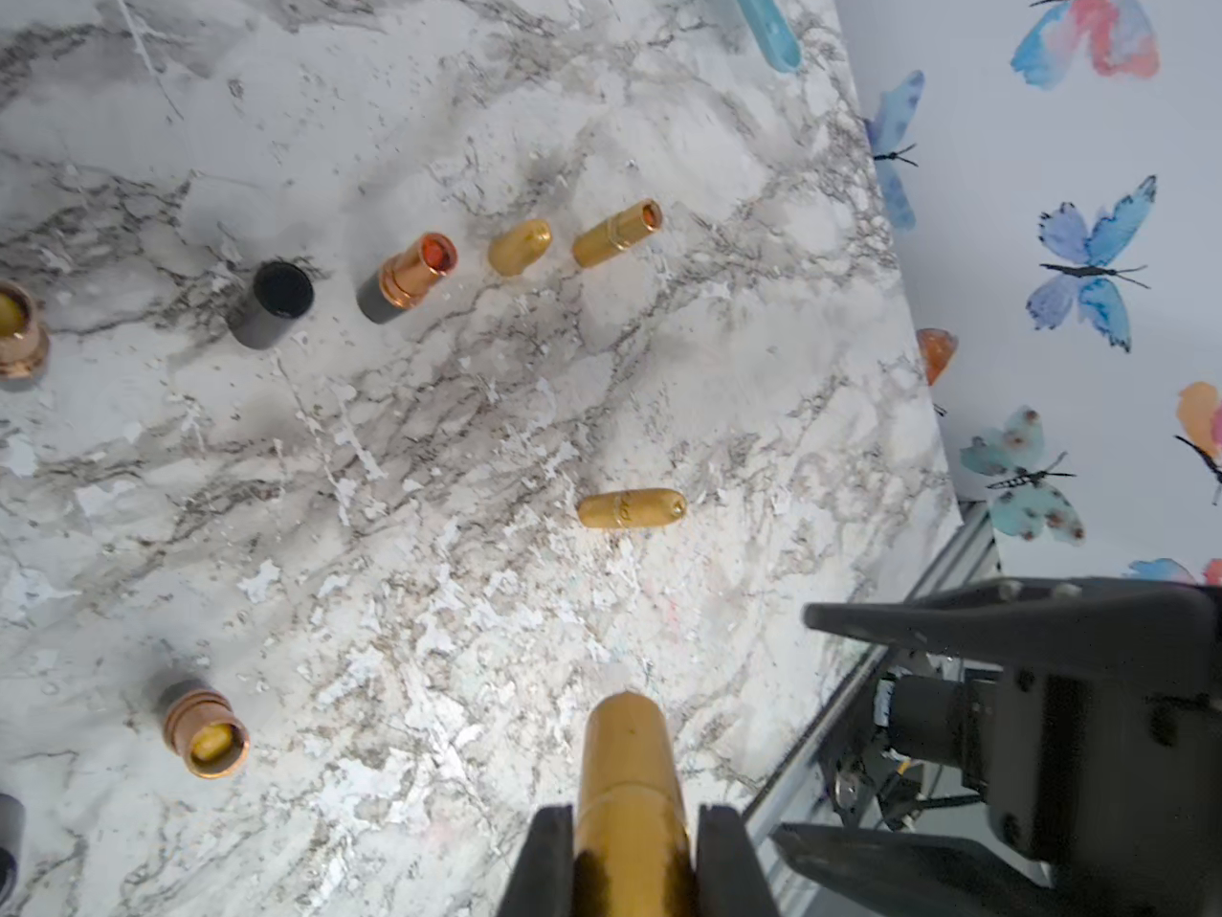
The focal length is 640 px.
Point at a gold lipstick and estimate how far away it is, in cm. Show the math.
Position in the image: (615, 236)
Edges: (573, 256), (661, 211)
Size in the image = √((661 - 573)² + (256 - 211)²) = 99 px
True size ≈ 5.7 cm
Distance from the camera = focal length · true size / size in the image = 640 · 5.7 / 99 = 36.8 cm
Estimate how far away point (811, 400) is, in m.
0.53
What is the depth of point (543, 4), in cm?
37.2
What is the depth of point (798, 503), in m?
0.50
